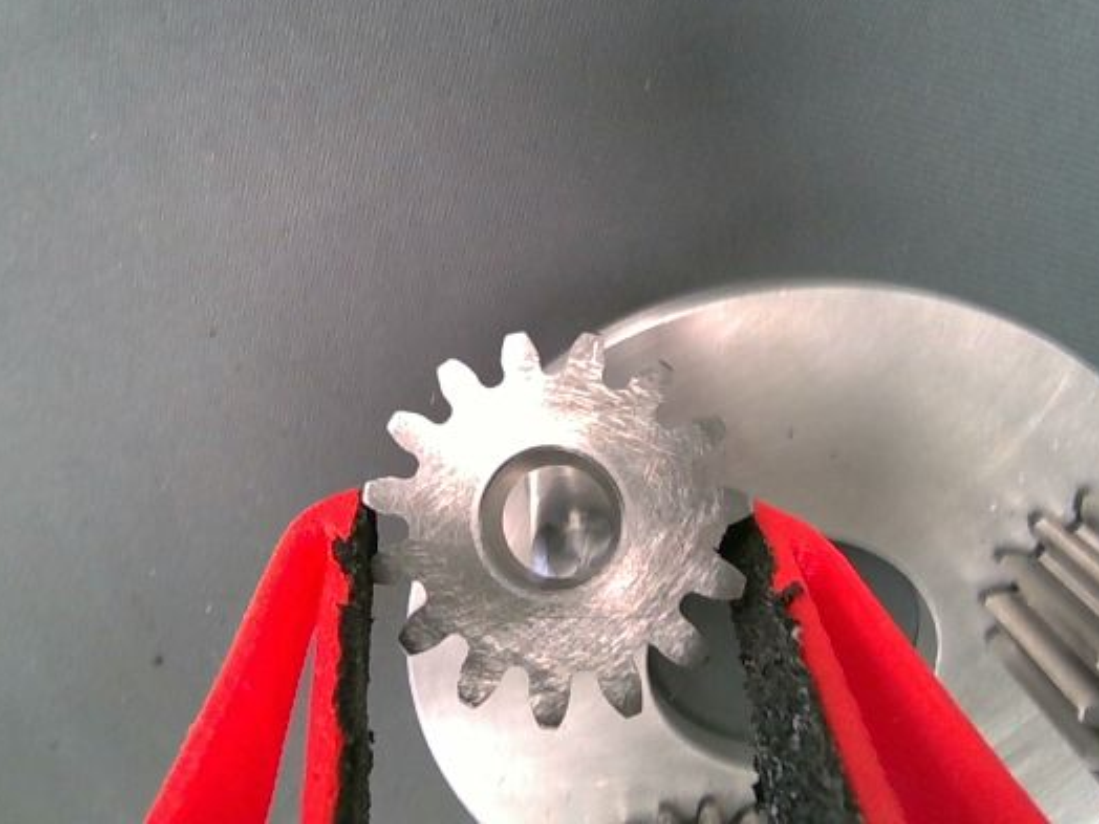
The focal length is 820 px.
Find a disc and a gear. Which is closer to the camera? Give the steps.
Disc: pixel (875, 407), depth ≈ 12.7 cm
Gear: pixel (626, 606), depth ≈ 8.4 cm
Compare the depths: 8.4 < 12.7
Closer: gear
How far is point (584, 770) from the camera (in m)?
0.152
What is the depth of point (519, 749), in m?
0.151
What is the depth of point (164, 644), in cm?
15.6
